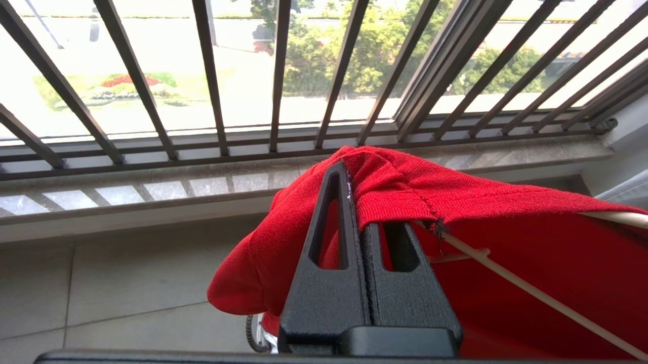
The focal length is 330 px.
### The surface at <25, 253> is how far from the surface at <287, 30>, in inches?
42.9 in

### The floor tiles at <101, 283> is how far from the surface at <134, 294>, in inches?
4.3 in

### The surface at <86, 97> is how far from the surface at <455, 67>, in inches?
31.5 in

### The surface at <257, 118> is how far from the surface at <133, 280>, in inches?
26.4 in

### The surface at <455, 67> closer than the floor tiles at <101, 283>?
Yes

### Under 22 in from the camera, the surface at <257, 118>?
No

